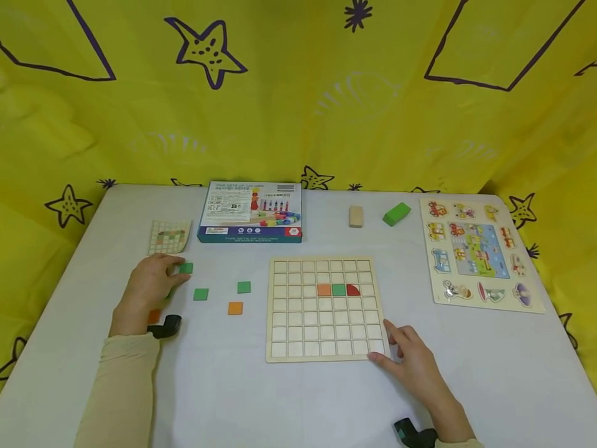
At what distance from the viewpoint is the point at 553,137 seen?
55.3 cm

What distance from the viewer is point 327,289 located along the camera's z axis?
59.2 centimetres

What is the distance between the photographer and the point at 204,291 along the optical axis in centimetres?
58.9

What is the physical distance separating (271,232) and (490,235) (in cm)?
50.3

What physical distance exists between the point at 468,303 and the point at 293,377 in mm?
374

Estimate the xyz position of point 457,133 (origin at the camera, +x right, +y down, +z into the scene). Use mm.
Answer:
(305, -191, 548)

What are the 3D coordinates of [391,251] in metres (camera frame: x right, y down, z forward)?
(0.205, 0.066, 0.641)

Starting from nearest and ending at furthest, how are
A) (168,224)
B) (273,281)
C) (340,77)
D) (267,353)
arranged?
(340,77) → (267,353) → (273,281) → (168,224)

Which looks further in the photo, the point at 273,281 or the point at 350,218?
the point at 350,218

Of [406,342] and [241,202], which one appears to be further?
[241,202]

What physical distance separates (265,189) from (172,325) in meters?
0.368

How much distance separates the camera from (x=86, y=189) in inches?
27.38

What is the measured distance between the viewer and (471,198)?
2.377 ft

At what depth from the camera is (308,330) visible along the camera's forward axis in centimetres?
54.7

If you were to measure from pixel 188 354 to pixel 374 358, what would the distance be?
1.075 ft

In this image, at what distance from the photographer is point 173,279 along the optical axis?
56.8 cm

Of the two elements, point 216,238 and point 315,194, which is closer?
point 216,238

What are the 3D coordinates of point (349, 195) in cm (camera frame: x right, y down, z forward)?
(12.9, -7.9, 73.3)

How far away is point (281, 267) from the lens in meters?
0.620

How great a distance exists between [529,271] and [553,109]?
36.3 cm

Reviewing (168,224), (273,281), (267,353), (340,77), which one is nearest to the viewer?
(340,77)

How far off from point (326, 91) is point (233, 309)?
1.518 ft

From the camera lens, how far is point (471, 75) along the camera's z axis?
1.476ft
